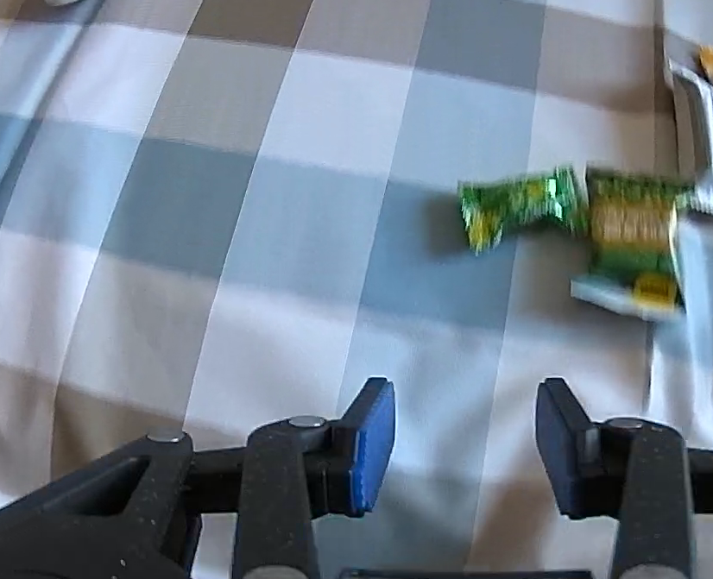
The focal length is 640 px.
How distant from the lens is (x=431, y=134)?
29.9 cm

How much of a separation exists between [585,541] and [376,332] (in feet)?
0.404

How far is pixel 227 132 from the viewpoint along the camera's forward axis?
0.304 m

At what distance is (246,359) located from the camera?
0.272 m

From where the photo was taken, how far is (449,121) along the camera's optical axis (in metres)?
0.301

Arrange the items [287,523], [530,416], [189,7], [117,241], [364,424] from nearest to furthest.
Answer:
1. [287,523]
2. [364,424]
3. [530,416]
4. [117,241]
5. [189,7]

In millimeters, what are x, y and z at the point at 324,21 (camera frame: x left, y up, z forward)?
(20, 141, 321)

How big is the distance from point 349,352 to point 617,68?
20.4cm

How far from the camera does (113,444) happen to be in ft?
0.867

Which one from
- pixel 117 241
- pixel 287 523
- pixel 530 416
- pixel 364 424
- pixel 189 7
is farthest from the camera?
pixel 189 7

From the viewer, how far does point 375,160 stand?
296 millimetres

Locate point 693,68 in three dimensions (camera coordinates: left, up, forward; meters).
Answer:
(-0.182, 0.121, 0.303)

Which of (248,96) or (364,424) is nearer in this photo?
(364,424)

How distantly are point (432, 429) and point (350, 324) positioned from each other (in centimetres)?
5.6

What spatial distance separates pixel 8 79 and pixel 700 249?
0.386 meters

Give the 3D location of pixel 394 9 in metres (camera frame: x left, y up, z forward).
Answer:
(-0.017, 0.149, 0.321)

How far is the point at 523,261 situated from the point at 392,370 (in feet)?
0.249

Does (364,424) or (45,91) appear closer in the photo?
(364,424)

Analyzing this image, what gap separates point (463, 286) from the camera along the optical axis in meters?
0.277

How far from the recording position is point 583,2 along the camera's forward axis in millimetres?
320

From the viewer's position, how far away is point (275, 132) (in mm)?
303

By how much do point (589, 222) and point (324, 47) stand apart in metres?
0.160

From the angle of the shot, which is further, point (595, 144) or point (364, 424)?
point (595, 144)
